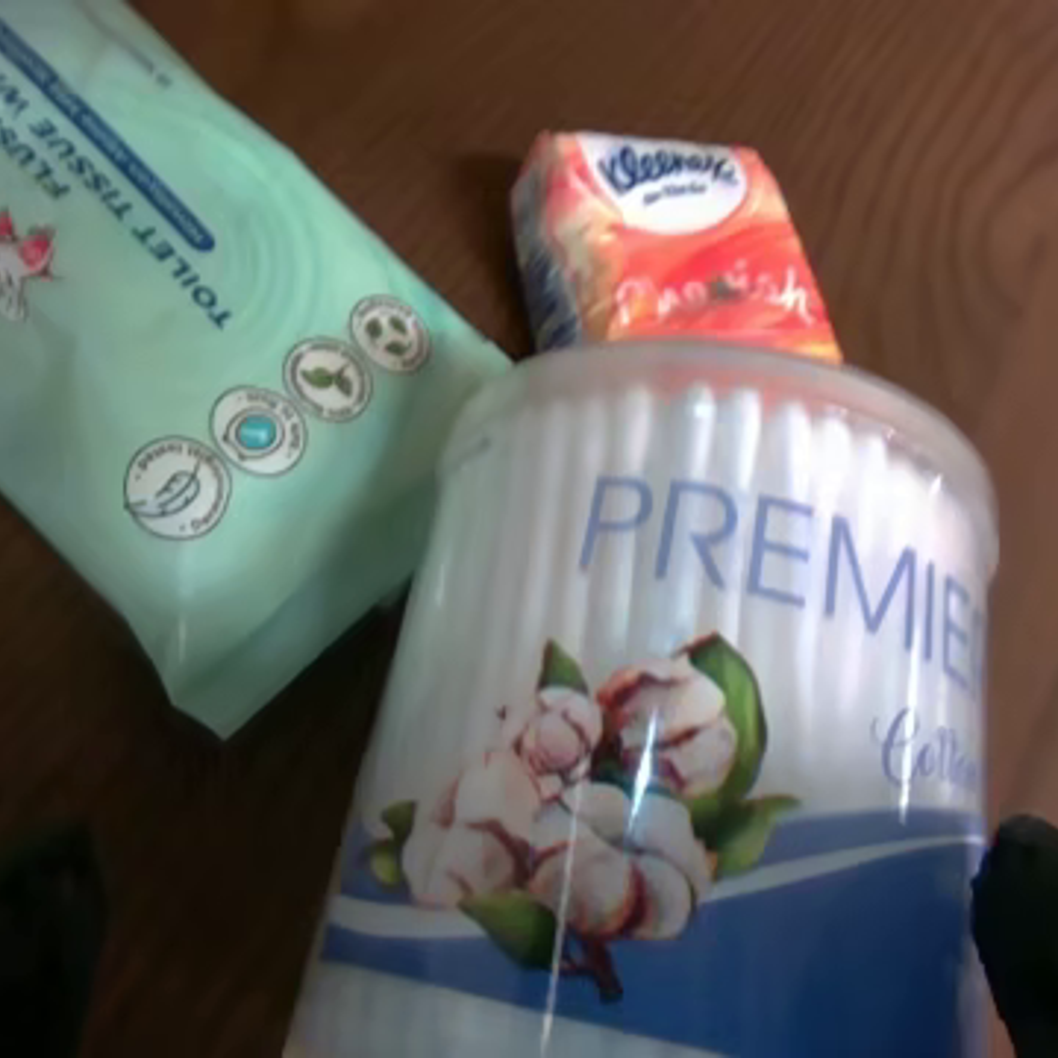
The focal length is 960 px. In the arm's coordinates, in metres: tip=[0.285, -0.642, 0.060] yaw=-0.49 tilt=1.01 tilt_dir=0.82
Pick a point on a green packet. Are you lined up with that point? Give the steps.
Green packet: at (180, 354)
Spot straight below the gripper: (526, 868)
Gap right in the image ≈ -0.044 m
Gap up in the image ≈ 0.072 m
Image right, in the arm's axes = (cos(yaw), sin(yaw)) = (cos(-0.49), sin(-0.49)) = (0.882, -0.471)
Image up, in the arm's axes = (-sin(yaw), cos(yaw)) = (0.471, 0.882)
Move = gap right * image right + gap up * image up = -0.044 * (0.882, -0.471) + 0.072 * (0.471, 0.882) = (-0.005, 0.084) m
New position = tip + move = (0.285, -0.642) + (-0.005, 0.084) = (0.280, -0.558) m
Distance to move = sqrt((-0.005)^2 + 0.084^2) = 0.084 m
Lined up (within 0.02 m)? 0.084 >= 0.02, so no
